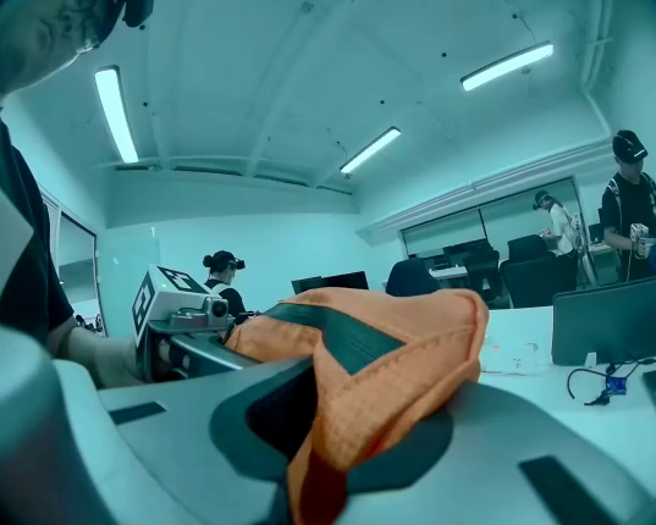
If you measured from the camera, how much farther would the surface at (459, 257) be than the surface at (166, 259)? A rough figure will do. Don't use digits.
ninety-one centimetres
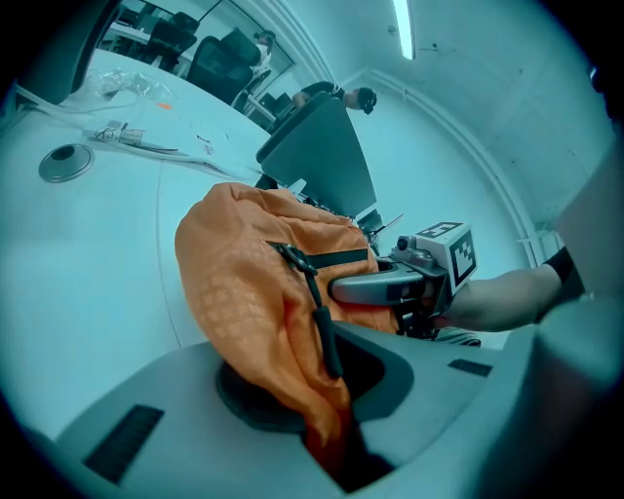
If you measured from the camera, how much farther would the surface at (434, 173) be than the surface at (245, 176)? A rough figure will do. Don't use digits.
one hundred thirty-three centimetres
